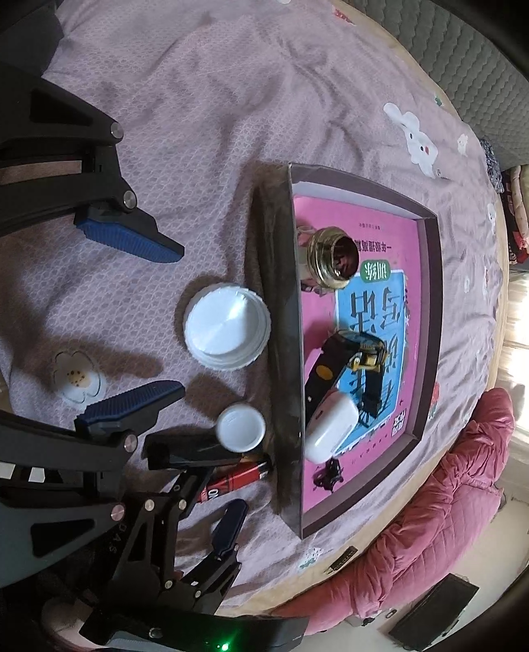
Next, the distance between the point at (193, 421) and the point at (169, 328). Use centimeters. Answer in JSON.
{"result_cm": 6.4}
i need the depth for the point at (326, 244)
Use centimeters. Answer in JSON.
{"result_cm": 12.6}
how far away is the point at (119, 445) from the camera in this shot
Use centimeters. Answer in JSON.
{"result_cm": 6.7}
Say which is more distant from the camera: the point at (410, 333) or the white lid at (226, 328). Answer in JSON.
{"result": "point at (410, 333)"}
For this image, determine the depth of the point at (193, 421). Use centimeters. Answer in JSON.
{"result_cm": 15.2}
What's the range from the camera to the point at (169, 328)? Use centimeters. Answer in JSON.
{"result_cm": 13.4}
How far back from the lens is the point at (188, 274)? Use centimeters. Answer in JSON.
{"result_cm": 13.4}
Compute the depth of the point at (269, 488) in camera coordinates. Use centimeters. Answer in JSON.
{"result_cm": 18.5}
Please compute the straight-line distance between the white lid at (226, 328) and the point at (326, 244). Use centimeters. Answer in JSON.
{"result_cm": 7.4}
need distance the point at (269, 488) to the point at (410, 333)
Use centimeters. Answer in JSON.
{"result_cm": 22.5}
